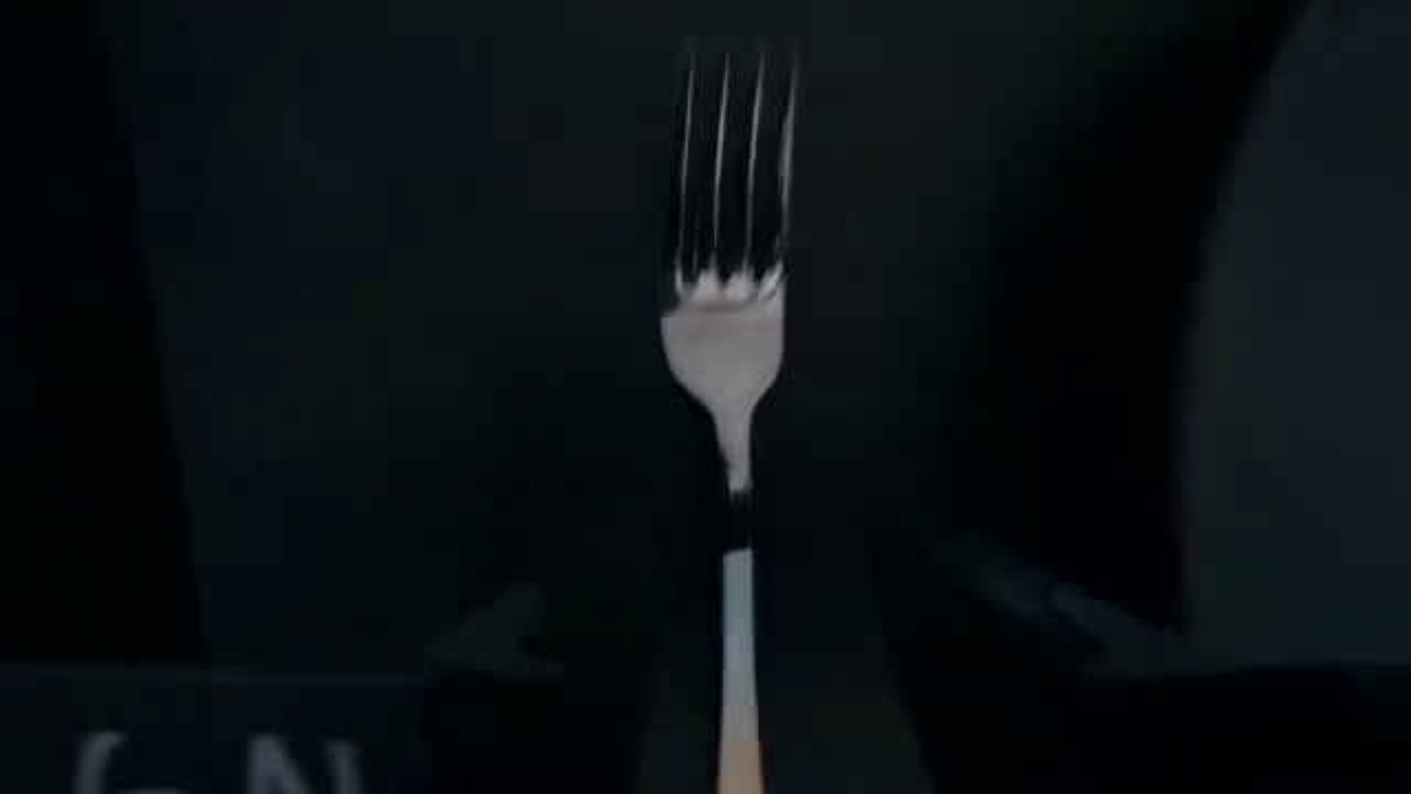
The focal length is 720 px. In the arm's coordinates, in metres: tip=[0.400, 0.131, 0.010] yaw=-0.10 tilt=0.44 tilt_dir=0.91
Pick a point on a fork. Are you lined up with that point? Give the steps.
Fork: at (724, 331)
Going straight down, the gripper lands at: (749, 515)
Error right in the picture ≈ -0.005 m
Error up in the picture ≈ 0.032 m
Picture right, in the arm's axes = (cos(yaw), sin(yaw)) = (cos(-0.10), sin(-0.10)) = (0.995, -0.100)
Picture up, in the arm's axes = (-sin(yaw), cos(yaw)) = (0.100, 0.995)
Move = error right × picture right + error up × picture up = -0.005 × (0.995, -0.100) + 0.032 × (0.100, 0.995) = (-0.002, 0.032) m
Goal = tip + move = (0.400, 0.131) + (-0.002, 0.032) = (0.398, 0.163) m
Distance to move = √((-0.002)² + 0.032²) = 0.032 m
Lined up (within 0.02 m)? 0.032 ≥ 0.02, so no
